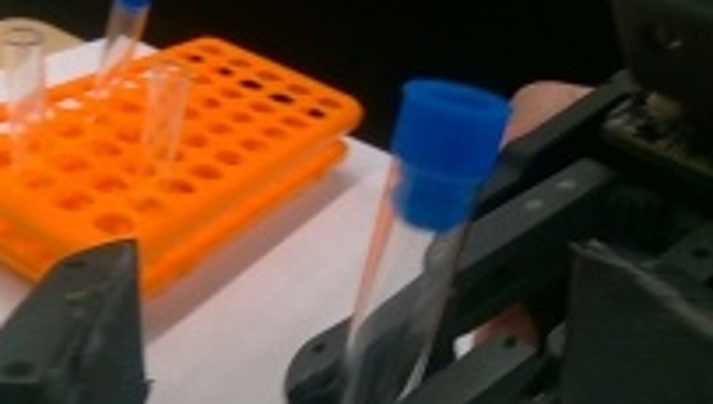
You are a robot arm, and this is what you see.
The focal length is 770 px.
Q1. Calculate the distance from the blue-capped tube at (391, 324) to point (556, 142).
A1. About 76 millimeters.

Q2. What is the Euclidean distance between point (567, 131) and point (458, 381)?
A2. About 74 millimeters.

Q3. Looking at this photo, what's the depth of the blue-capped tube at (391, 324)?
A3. About 122 millimeters.

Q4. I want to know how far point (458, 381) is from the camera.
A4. About 130 millimeters.

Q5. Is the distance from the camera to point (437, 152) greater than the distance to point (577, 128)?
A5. No.

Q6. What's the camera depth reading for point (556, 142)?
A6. About 179 millimeters.

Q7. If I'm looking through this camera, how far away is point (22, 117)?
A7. About 300 millimeters.

